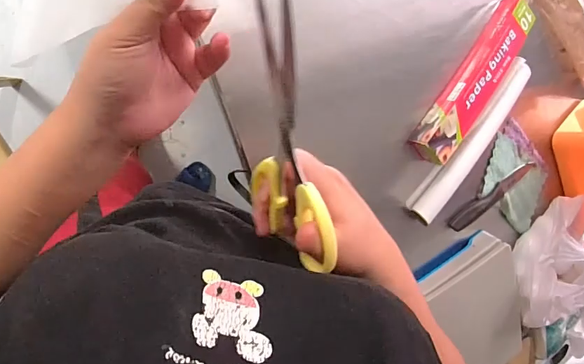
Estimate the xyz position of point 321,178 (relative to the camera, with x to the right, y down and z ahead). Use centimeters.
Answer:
(2.0, -0.3, 29.7)

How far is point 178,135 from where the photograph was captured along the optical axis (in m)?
1.264

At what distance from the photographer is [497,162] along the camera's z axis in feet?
2.046

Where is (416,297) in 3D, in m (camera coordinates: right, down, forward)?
(0.105, 0.090, 0.332)

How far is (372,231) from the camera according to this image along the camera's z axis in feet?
1.033

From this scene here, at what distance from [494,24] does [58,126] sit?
62.9 cm

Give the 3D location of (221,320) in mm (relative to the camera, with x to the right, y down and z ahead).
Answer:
(-33, 70, 208)

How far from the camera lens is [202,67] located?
10.43 inches

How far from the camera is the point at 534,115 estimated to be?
26.13 inches

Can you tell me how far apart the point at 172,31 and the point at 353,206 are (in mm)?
170

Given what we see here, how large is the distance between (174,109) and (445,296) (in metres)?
0.439

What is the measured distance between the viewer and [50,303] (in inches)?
6.38

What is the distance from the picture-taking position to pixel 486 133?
1.913 feet

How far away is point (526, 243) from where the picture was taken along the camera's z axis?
2.065 ft

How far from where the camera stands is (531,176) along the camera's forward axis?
65.2 cm
